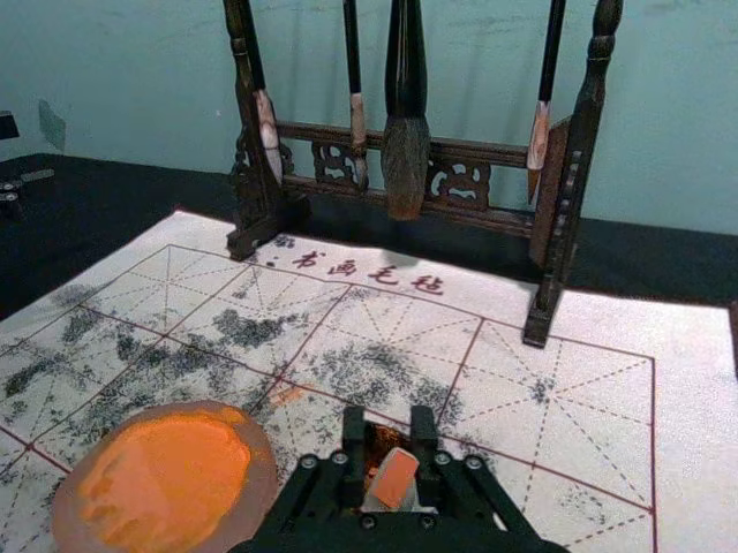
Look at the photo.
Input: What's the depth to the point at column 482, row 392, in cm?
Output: Roughly 25.3 cm.
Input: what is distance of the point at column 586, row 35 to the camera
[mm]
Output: Roughly 333 mm.
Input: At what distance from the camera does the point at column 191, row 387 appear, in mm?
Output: Roughly 278 mm.
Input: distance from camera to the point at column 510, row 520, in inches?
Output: Roughly 4.4 in.
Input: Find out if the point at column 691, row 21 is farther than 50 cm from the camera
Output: No.
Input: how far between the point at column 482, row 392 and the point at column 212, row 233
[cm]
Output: Roughly 30.0 cm.
